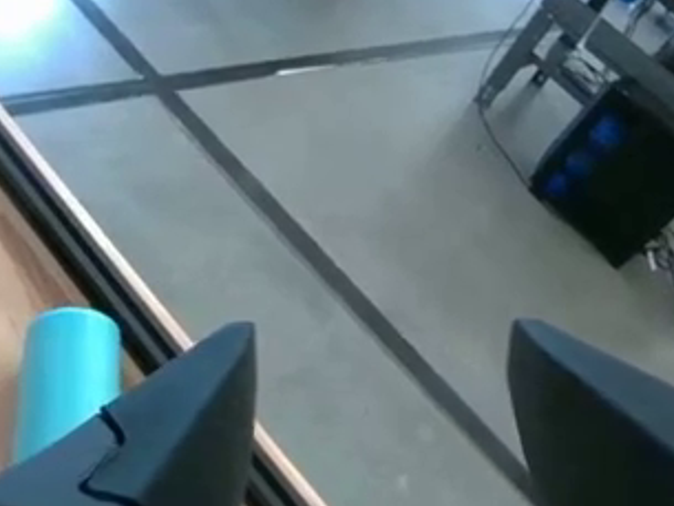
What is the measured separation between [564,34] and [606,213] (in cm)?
77.6

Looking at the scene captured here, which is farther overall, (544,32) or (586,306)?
(544,32)

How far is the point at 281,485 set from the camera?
1.332 feet

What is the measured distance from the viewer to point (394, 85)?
8.902 ft

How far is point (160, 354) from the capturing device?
42.6cm

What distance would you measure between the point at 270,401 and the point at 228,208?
559 mm

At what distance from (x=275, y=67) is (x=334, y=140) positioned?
1.209 feet

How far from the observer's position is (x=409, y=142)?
8.123 feet

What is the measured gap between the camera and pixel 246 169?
1.988 m

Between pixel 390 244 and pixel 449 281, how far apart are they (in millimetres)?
201

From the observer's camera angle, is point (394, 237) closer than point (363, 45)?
Yes

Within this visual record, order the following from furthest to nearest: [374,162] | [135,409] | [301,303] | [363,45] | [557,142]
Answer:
[363,45] > [557,142] > [374,162] > [301,303] > [135,409]

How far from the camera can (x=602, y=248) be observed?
2.554 meters

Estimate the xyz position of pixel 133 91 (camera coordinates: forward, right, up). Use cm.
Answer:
(199.2, -56.6, 45.1)

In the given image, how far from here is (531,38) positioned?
8.947 feet

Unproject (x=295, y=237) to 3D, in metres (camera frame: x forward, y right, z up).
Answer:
(1.887, -0.110, 0.042)

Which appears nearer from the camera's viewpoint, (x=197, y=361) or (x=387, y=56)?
(x=197, y=361)

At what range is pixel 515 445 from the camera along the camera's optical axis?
1.753 m

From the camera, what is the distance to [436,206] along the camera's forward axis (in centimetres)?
229.0

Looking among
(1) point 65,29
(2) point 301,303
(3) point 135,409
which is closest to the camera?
(3) point 135,409

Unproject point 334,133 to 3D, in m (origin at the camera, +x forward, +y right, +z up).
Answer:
(2.310, -0.007, 0.385)

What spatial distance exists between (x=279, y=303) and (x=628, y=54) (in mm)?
1580

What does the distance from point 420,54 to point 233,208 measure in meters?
1.496
